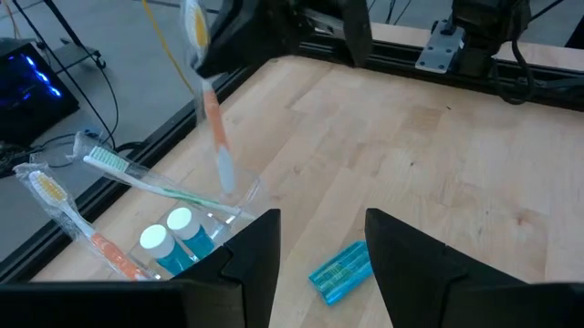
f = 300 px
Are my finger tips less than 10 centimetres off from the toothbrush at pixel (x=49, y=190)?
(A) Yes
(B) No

(B) No

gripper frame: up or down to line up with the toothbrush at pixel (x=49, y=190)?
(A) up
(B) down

(B) down

